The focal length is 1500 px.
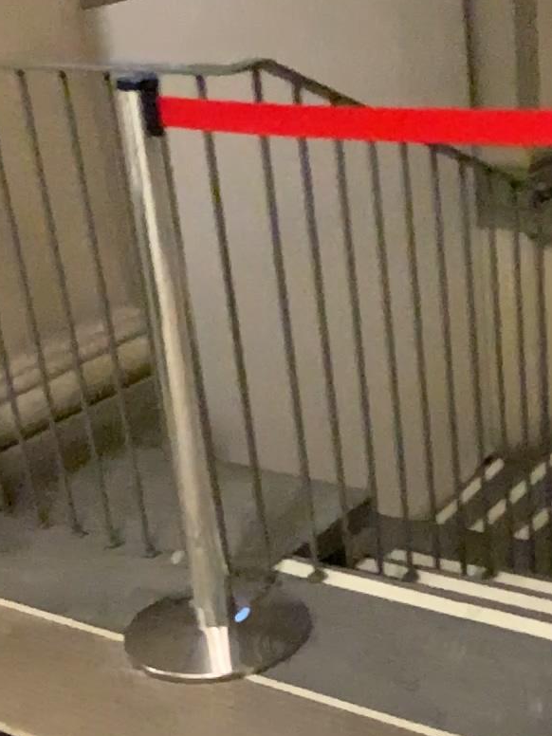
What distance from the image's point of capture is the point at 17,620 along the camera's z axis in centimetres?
292

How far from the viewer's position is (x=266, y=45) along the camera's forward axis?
443 centimetres

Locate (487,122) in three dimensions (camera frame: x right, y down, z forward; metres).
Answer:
(0.30, -0.34, 2.13)

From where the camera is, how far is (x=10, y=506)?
343 centimetres

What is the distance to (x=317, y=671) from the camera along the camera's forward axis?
102 inches

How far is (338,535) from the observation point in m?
3.22

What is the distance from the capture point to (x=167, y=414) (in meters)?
2.66

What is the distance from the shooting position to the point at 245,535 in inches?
123

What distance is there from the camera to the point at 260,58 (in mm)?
4413

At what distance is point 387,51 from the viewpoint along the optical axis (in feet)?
16.0
